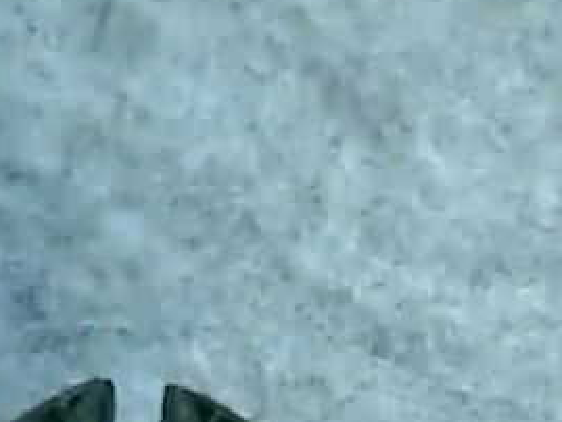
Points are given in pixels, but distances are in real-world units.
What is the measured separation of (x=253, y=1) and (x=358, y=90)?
0.020 meters

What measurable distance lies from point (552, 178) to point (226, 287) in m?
0.053

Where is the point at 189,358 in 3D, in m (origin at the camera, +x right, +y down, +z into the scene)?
(-0.013, 0.021, 0.131)

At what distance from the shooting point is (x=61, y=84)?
0.129 m

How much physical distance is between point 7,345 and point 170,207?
0.029 metres

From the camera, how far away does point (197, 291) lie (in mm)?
132

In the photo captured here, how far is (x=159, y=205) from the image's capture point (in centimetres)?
13.1

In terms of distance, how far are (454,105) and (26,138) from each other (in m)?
0.063

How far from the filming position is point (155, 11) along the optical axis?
0.439ft

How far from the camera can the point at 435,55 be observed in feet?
0.473

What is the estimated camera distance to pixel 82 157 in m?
0.129

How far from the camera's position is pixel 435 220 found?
142mm

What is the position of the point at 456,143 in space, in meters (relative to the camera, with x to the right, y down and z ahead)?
(0.026, -0.010, 0.144)

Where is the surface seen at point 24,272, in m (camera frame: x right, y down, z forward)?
(-0.035, 0.008, 0.126)

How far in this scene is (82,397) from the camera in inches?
4.54

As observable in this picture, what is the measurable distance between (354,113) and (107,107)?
0.036 metres

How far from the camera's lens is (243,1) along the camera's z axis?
0.137 metres
